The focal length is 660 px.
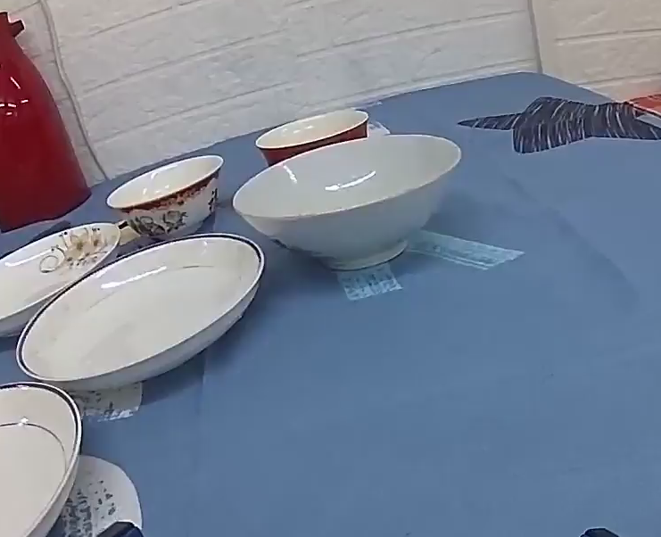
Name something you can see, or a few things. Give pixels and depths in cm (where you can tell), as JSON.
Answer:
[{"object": "large white bowl", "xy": [347, 199]}, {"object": "flowered plate", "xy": [30, 279], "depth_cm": 60.3}, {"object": "red bowl", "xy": [313, 136]}, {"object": "red thermos jug", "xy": [12, 123], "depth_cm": 78.7}, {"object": "patterned bowl", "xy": [166, 196]}]

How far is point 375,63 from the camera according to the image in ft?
3.057

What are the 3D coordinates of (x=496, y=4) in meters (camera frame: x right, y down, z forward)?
(0.237, -0.397, 0.912)

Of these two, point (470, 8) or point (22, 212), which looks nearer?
point (22, 212)

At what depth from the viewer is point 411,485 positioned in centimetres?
26.1

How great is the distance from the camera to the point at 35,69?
2.693 feet

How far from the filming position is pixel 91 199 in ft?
2.860

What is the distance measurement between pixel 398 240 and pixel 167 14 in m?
0.619

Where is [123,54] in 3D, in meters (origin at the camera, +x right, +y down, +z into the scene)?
(-0.292, -0.309, 0.881)

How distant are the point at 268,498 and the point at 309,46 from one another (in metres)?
0.761

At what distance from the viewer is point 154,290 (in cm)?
48.1

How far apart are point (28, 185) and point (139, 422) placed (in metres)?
0.583

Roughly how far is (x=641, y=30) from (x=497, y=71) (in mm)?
263

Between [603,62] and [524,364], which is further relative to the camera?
[603,62]

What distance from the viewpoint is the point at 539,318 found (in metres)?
0.348

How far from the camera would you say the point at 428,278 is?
0.417 meters

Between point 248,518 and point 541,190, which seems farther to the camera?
point 541,190

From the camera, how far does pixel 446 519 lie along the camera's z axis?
0.788 ft
